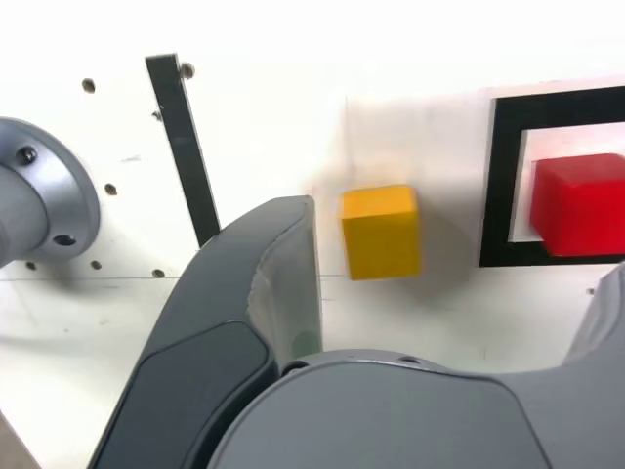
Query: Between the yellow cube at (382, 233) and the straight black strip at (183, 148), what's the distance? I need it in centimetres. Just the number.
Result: 13.5
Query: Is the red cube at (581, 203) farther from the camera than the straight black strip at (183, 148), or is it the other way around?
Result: straight black strip
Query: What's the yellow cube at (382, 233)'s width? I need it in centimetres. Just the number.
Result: 4.1
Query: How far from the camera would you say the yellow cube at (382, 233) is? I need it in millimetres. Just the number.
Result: 204
